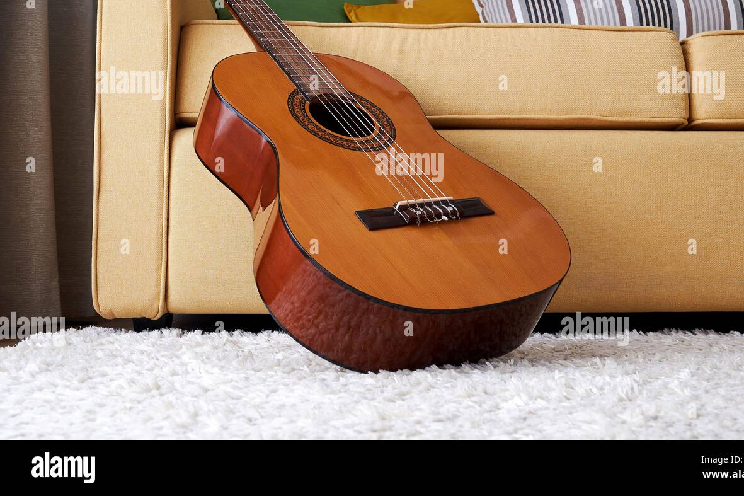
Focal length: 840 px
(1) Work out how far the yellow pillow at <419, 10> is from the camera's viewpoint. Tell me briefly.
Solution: Approximately 1.87 meters.
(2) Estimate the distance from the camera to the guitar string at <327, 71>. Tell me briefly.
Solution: It's 1.23 meters away.
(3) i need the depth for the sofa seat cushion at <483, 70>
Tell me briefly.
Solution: 1.32 meters from the camera.
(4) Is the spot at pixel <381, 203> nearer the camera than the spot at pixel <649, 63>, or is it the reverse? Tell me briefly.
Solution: Should be the spot at pixel <381, 203>.
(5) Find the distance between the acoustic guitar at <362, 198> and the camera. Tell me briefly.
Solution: It's 1.05 meters away.
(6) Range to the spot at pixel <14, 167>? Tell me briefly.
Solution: It's about 1.44 meters away.
